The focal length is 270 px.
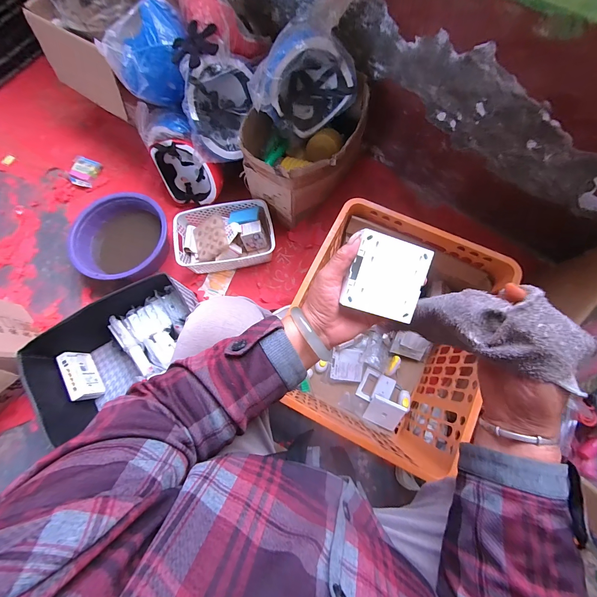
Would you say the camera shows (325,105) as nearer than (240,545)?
No

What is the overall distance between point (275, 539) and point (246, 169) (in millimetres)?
801

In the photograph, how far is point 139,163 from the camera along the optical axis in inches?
39.95

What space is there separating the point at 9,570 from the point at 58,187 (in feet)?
4.145

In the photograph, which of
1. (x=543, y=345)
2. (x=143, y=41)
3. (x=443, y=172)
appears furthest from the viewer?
(x=443, y=172)

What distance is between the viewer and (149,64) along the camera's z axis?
68.0cm

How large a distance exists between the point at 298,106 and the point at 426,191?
509 mm

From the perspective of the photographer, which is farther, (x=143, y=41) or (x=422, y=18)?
(x=143, y=41)

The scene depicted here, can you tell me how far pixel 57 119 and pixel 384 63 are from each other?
1.302 metres

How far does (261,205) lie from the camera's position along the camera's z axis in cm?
85.5

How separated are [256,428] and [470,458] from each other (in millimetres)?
281

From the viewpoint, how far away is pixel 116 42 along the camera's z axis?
63.0 cm

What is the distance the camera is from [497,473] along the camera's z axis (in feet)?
0.884

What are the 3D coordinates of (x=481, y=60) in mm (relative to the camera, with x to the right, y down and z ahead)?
(388, -503, 578)

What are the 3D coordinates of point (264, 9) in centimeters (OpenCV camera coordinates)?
(-9.6, -80.9, 76.3)

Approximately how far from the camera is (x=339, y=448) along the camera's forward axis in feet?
1.791

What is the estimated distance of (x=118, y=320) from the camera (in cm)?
77.6

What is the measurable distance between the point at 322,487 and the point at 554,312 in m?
0.281

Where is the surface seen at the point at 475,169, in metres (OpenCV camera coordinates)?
(0.536, -0.392, 0.829)

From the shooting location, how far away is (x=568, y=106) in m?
0.580

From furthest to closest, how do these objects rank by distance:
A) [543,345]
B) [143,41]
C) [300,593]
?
[143,41]
[543,345]
[300,593]

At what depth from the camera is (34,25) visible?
0.788 metres
